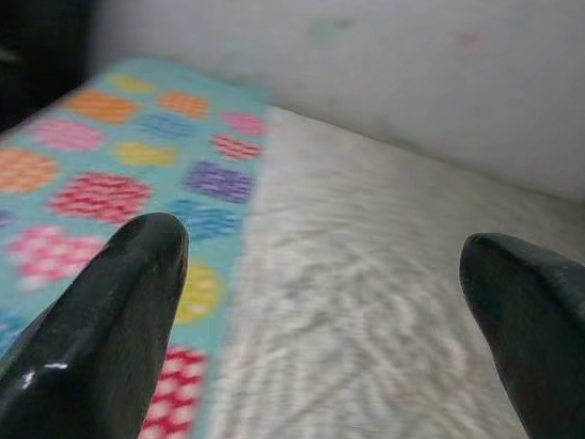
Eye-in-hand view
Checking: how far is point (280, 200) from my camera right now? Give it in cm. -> 92.9 cm.
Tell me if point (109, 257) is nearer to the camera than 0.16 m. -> Yes.
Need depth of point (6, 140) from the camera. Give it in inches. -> 30.9 in.
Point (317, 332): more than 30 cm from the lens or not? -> Yes.
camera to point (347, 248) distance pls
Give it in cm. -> 85.9 cm.
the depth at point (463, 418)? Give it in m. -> 0.600 m.
